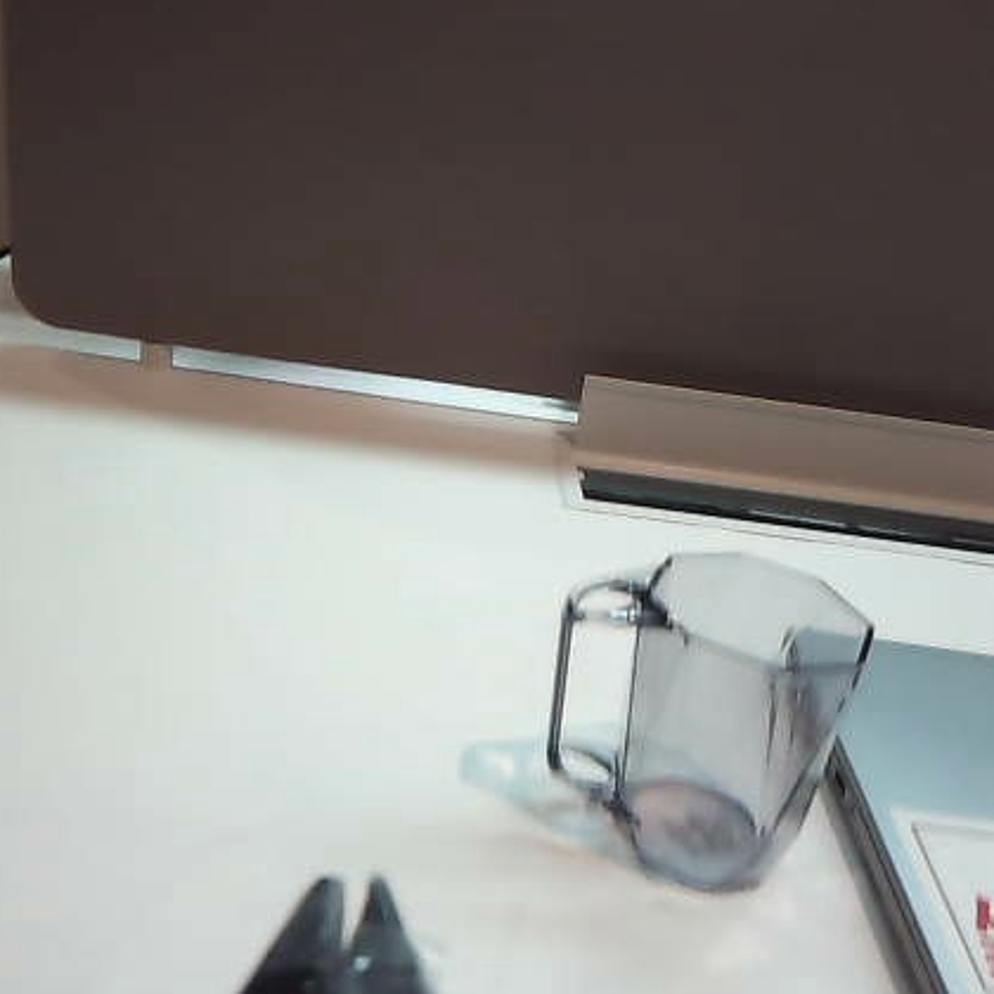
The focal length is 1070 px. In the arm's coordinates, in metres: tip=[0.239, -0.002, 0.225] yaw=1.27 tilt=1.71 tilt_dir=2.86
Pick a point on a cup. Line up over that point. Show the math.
Cup: pixel (727, 720)
Going straight down, the gripper lands: below the picture
Offset right in the picture ≈ 0.113 m
Offset up in the picture ≈ 0.236 m
Picture right, in the arm's axes = (cos(yaw), sin(yaw)) = (cos(1.27), sin(1.27)) = (0.296, 0.955)
Picture up, in the arm's axes = (-sin(yaw), cos(yaw)) = (-0.955, 0.296)
Move = offset right × picture right + offset up × picture up = 0.113 × (0.296, 0.955) + 0.236 × (-0.955, 0.296) = (-0.192, 0.178) m
Target = tip + move = (0.239, -0.002) + (-0.192, 0.178) = (0.047, 0.176) m
Distance to move = √((-0.192)² + 0.178²) = 0.262 m
Lined up to begin with (within 0.02 m)? 0.262 ≥ 0.02, so no
